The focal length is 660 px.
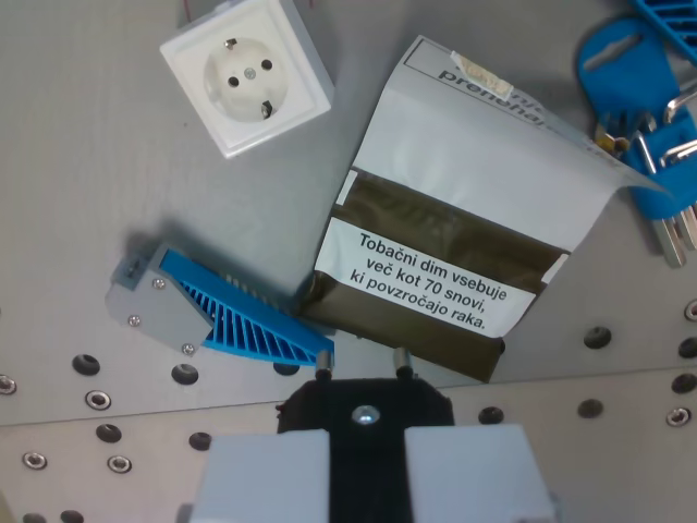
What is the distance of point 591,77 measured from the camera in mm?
366

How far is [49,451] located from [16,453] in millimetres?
24

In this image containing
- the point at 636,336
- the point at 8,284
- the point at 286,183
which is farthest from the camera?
the point at 636,336

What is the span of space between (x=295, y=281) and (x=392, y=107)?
12.8 centimetres

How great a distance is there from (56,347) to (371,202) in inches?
9.14

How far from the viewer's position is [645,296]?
1.430 feet

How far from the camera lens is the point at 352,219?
396 millimetres

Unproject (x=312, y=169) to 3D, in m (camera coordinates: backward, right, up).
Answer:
(-0.388, -0.022, 0.062)

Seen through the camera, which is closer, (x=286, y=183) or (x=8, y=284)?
(x=286, y=183)

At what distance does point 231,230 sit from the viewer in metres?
0.41

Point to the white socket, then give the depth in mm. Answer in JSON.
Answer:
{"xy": [246, 76], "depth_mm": 330}

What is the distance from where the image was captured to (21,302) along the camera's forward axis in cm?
42.5

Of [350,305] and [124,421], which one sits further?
[124,421]

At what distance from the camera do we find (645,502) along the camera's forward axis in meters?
0.53

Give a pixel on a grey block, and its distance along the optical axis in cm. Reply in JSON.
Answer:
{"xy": [161, 311], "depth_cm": 38.3}

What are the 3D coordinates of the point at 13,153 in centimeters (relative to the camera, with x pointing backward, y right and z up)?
(-38.0, -19.2, 7.0)

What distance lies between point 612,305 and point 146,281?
295 mm

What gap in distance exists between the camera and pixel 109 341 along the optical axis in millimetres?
441

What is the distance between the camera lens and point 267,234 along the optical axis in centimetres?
40.7
